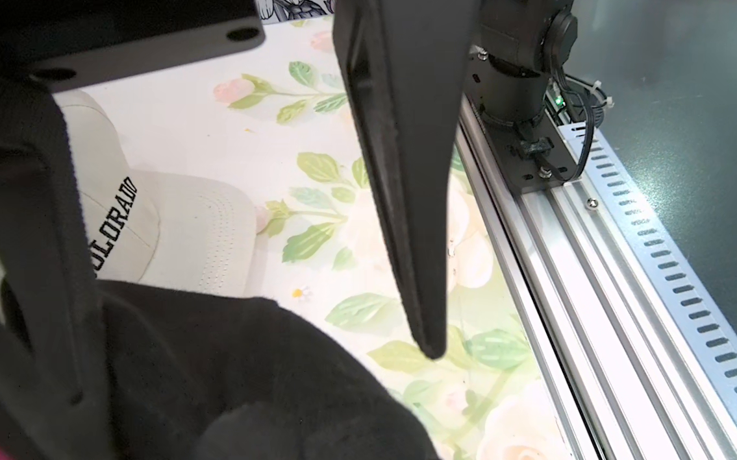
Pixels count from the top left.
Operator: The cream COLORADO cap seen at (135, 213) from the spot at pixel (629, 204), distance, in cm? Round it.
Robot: around 41 cm
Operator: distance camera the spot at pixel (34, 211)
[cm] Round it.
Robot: around 10 cm
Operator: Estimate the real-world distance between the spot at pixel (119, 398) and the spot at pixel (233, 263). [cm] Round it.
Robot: around 28 cm
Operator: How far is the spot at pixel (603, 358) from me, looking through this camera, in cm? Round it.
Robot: around 30 cm
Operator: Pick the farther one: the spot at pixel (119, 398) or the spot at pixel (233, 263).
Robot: the spot at pixel (233, 263)
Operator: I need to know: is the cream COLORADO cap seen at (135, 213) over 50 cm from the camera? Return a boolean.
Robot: false
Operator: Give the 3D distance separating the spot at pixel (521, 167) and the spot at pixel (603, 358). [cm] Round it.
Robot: around 17 cm
